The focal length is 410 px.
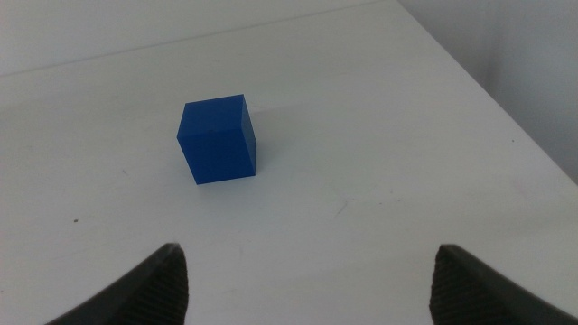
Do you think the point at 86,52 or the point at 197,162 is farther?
the point at 86,52

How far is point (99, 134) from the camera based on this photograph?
17.20 inches

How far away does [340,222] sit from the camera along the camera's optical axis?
0.950ft

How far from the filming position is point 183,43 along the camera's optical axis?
0.605 metres

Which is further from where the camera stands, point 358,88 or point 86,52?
point 86,52

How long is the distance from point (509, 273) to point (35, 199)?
375mm

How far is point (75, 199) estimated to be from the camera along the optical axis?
0.357 meters

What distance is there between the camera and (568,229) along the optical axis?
255mm

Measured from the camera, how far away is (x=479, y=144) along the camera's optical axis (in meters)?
0.330

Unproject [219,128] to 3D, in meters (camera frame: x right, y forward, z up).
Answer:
(-0.048, 0.311, 0.027)

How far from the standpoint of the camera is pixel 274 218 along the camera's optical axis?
0.997ft

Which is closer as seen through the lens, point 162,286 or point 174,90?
point 162,286

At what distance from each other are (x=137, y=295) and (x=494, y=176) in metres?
0.284

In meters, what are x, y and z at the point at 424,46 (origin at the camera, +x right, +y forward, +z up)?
(0.165, 0.476, 0.137)

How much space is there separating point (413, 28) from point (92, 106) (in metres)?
0.409

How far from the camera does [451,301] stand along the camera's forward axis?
0.348 feet

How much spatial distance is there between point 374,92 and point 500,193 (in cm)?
17.1

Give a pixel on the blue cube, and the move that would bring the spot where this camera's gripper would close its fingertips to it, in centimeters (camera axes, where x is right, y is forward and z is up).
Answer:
(217,140), offset (-5.8, 19.6, 5.1)
